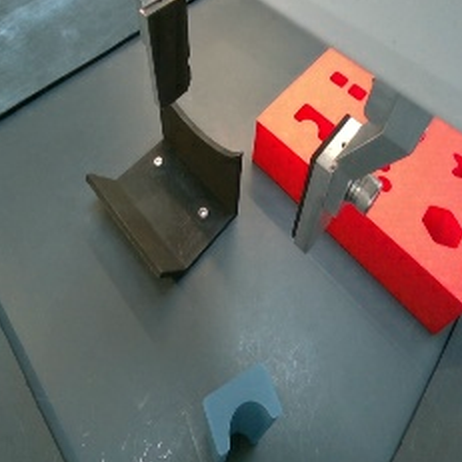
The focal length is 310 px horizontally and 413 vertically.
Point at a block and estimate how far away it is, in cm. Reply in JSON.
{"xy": [249, 405], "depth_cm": 17.6}
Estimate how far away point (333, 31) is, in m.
0.07
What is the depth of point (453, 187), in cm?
30.1
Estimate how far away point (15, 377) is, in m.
0.25
